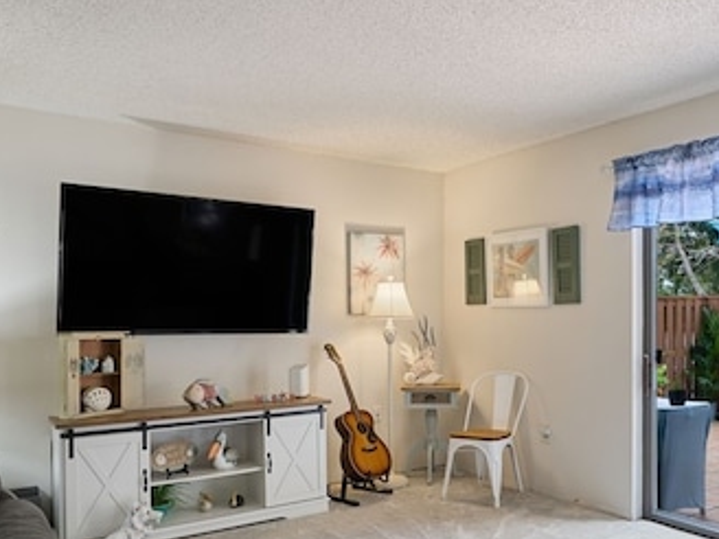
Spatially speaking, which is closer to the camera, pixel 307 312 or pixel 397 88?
pixel 397 88

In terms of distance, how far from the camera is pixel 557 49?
3.02 m

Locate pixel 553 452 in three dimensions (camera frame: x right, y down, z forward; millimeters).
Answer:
(1322, 1246, 4332)

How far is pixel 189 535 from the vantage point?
395 centimetres

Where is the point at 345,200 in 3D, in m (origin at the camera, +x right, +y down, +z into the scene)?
(-0.07, -0.50, 5.18)

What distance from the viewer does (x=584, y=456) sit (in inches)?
161

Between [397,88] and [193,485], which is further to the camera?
[193,485]

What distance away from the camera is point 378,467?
4.64 meters

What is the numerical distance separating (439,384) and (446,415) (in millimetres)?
548

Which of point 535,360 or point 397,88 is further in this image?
point 535,360

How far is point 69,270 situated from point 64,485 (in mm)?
1152

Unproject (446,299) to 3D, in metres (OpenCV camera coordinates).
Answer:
(0.73, 0.25, 5.51)

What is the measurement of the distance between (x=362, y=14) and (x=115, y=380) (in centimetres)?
258

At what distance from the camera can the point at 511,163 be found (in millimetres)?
4878

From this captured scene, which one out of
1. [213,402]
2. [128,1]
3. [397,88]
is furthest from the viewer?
[213,402]

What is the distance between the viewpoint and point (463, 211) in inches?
211

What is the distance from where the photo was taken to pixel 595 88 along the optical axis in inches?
138

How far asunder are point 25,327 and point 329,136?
212cm

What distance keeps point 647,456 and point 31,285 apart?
375 centimetres

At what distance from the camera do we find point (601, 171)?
4.12 metres

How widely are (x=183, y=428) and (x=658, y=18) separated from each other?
349 centimetres

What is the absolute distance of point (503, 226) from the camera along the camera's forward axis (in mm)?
4908

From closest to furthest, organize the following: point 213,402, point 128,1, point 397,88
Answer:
point 128,1 < point 397,88 < point 213,402
